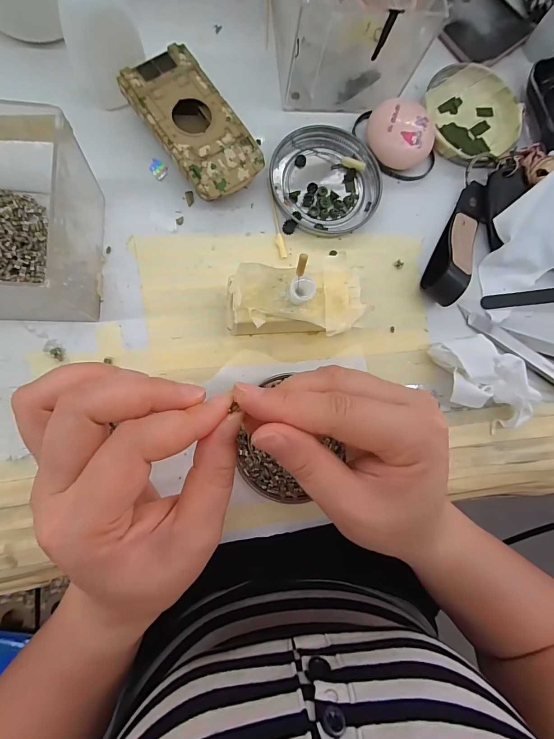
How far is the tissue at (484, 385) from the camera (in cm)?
24.9
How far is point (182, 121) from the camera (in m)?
0.227
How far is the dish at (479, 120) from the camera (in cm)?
28.1
